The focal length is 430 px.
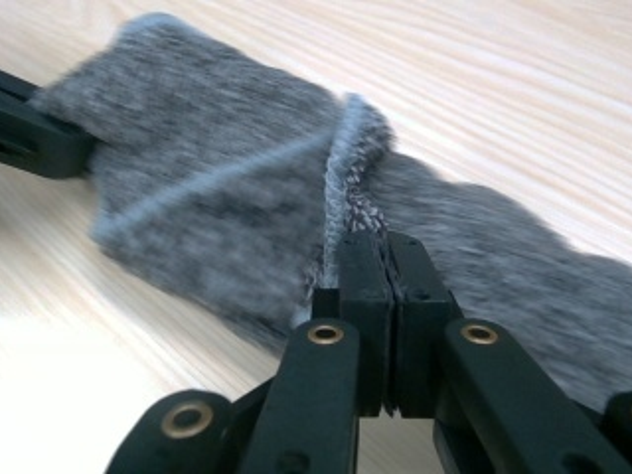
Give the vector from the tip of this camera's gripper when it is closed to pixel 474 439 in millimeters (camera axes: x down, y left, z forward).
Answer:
(23, -10, -47)

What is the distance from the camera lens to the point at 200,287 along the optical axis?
0.453 ft

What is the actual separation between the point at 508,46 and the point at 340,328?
0.23 metres

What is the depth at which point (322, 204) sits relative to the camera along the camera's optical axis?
0.14 m

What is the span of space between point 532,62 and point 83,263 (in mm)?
243

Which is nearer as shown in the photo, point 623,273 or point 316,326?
point 316,326

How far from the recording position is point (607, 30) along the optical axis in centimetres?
24.3

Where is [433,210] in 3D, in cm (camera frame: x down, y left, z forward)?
(-1.0, -4.6, 16.5)

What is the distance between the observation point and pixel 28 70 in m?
0.23

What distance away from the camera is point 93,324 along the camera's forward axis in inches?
6.31

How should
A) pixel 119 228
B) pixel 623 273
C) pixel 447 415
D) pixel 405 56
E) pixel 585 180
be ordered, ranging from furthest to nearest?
pixel 405 56
pixel 585 180
pixel 623 273
pixel 119 228
pixel 447 415

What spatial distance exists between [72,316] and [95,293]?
0.01m

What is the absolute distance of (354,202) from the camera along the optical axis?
0.449 feet

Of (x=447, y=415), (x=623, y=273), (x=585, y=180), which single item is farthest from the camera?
(x=585, y=180)

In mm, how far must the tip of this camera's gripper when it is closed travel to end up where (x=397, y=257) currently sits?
20

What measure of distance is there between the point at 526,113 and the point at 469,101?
2.9 cm

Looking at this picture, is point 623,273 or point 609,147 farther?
point 609,147

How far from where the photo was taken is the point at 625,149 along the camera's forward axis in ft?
0.65

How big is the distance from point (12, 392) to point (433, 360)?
14.6 cm

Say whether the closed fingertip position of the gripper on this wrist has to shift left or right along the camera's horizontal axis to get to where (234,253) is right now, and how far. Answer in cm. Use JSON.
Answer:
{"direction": "left", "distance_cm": 4.0}

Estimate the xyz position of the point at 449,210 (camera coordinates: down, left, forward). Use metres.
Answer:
(-0.010, -0.052, 0.165)

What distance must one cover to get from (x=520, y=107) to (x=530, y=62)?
1.49 inches

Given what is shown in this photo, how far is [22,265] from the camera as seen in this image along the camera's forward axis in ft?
0.57

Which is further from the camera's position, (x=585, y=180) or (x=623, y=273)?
(x=585, y=180)

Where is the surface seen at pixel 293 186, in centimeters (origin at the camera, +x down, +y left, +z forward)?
(-1.6, 0.7, 13.9)

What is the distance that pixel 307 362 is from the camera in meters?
0.07

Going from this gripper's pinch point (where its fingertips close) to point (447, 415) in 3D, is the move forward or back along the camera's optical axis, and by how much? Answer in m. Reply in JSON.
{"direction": "back", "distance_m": 0.041}
